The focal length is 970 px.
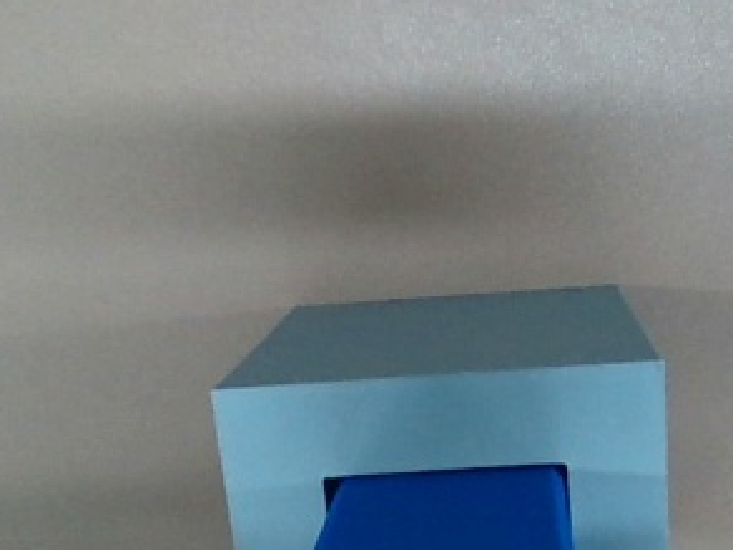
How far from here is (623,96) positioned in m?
0.249

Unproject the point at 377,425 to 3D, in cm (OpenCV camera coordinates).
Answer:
(0.2, 3.0, 19.1)

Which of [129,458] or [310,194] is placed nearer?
[310,194]

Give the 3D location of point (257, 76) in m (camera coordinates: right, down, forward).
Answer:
(-0.027, -0.051, 0.262)

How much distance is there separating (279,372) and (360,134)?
0.271 ft

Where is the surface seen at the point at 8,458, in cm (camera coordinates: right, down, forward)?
(-10.1, 5.3, 29.2)

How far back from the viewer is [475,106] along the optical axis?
25.5cm

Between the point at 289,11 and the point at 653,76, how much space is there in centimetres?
9.5

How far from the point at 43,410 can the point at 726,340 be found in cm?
19.3

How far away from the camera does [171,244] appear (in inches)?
10.77

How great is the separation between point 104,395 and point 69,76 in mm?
86

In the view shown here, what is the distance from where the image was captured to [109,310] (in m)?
0.279

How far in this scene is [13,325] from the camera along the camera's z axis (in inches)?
11.18

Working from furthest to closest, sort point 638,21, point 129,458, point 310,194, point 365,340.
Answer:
point 129,458 → point 310,194 → point 638,21 → point 365,340

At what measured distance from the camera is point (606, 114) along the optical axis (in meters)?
0.251

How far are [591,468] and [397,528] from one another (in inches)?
1.64

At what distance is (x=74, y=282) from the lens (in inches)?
10.99

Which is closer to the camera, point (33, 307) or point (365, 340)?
point (365, 340)

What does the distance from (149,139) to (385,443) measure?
0.119 meters

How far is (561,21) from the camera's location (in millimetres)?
249

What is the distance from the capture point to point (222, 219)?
27.0 centimetres

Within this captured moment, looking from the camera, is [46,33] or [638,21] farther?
[46,33]

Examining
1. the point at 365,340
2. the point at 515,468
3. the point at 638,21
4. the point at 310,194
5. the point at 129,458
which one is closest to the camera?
the point at 515,468
